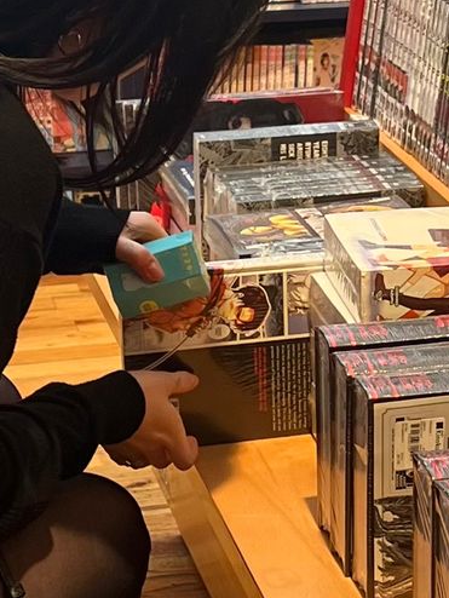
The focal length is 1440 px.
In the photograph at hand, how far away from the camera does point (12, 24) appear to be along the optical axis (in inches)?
49.5

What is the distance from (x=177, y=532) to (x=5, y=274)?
4.08 ft

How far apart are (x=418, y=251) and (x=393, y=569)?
38cm

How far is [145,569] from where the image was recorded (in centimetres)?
159

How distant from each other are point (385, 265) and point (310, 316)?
19 cm

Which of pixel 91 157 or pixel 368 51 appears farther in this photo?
pixel 368 51

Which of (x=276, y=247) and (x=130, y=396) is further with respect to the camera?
(x=276, y=247)

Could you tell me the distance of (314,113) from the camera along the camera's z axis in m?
2.45

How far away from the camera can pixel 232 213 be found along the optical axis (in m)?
2.09

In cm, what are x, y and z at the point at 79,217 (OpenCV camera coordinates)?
(-18, -10, 178)

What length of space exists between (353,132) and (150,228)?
0.58 meters

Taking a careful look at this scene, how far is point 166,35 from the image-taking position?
1283 millimetres

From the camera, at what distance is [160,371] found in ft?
5.55

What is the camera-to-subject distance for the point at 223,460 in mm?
1791

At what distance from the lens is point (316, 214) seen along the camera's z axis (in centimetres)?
204

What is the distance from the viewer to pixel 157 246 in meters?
1.74

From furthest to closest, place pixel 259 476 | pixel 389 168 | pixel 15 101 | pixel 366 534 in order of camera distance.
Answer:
pixel 389 168 > pixel 259 476 > pixel 366 534 > pixel 15 101

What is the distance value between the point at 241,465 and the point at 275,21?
80.9 inches

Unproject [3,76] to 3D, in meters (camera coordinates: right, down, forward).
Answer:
(-0.19, -0.19, 1.22)

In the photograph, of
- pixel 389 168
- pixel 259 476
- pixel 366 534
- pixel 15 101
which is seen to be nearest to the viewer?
pixel 15 101

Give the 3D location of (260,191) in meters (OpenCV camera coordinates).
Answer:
(0.05, -0.16, 2.12)

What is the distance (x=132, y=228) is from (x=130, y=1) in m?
0.60

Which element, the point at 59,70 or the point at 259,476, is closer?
the point at 59,70
